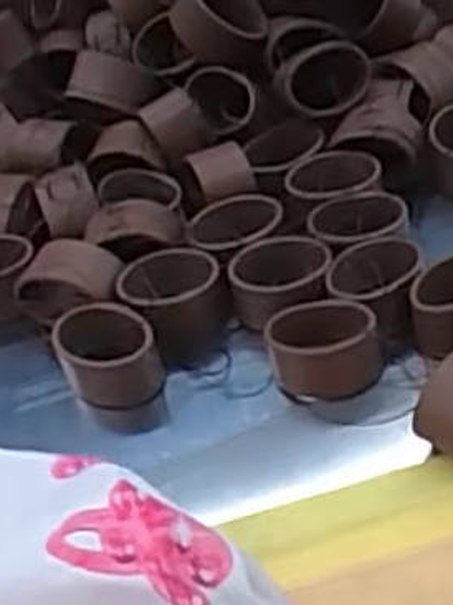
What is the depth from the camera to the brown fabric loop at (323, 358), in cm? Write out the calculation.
Edge pixels: (267, 351), (381, 351)
Physical span across the line of sight ≈ 3.3 cm
Apparent span = 381 - 267 = 114 px
Focal length ≈ 1090 px
Depth = focal length · physical span / apparent span = 1090 · 3.3 / 114 = 31.6 cm
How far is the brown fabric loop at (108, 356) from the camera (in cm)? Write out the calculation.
Edge pixels: (56, 356), (160, 356)
Physical span across the line of sight ≈ 3.1 cm
Apparent span = 160 - 56 = 104 px
Depth = focal length · physical span / apparent span = 1090 · 3.1 / 104 = 32.5 cm
